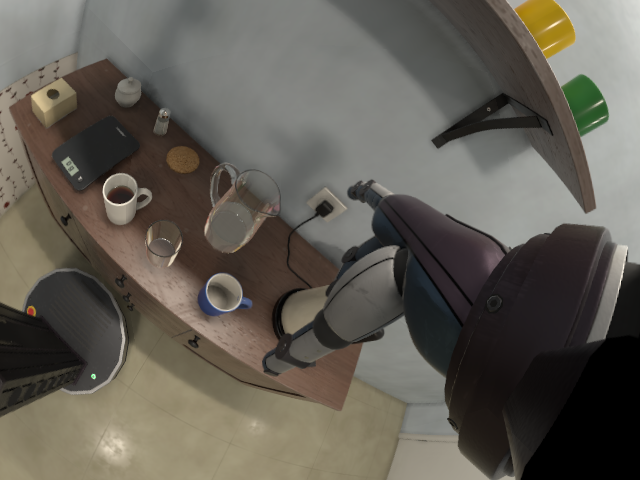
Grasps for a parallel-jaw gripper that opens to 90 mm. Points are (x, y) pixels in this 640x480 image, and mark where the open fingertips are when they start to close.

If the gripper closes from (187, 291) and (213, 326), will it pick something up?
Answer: No

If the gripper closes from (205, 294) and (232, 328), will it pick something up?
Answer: No

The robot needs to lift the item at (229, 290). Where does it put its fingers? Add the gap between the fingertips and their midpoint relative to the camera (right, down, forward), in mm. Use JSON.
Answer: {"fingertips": [[201, 284], [223, 316]], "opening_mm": 90, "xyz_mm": [-248, 139, 523]}

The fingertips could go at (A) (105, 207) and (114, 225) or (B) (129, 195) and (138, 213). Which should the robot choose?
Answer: B

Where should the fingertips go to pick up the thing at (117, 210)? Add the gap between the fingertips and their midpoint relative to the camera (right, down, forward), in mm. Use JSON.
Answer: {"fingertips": [[129, 192], [136, 218]], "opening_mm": 67, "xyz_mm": [-396, -74, 416]}

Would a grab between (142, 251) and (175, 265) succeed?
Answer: Yes

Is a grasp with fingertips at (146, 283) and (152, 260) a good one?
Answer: No

